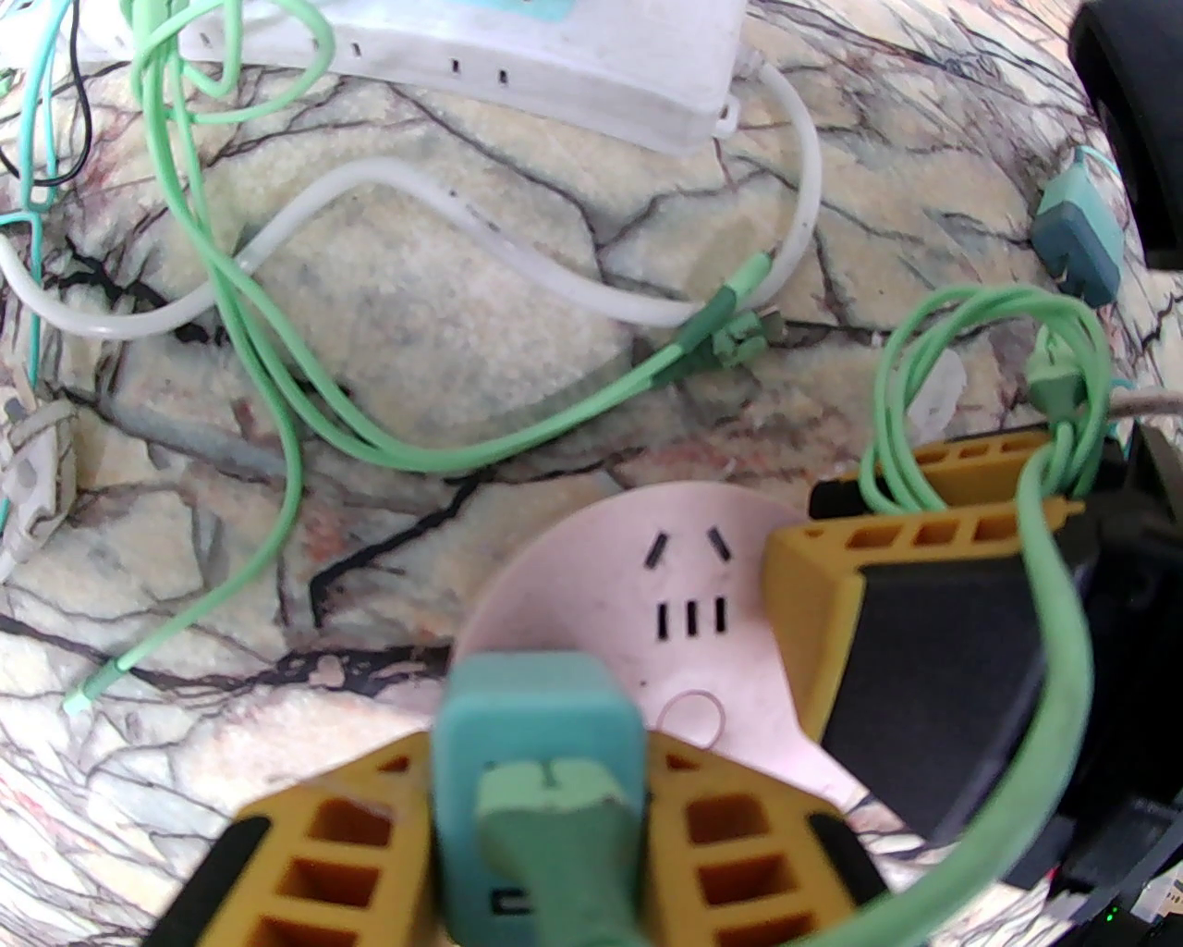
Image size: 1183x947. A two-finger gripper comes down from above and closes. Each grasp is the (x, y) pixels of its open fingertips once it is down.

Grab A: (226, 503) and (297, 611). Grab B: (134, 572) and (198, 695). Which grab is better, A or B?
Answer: B

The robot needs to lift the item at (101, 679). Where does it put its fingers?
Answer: [[126, 603], [176, 688]]

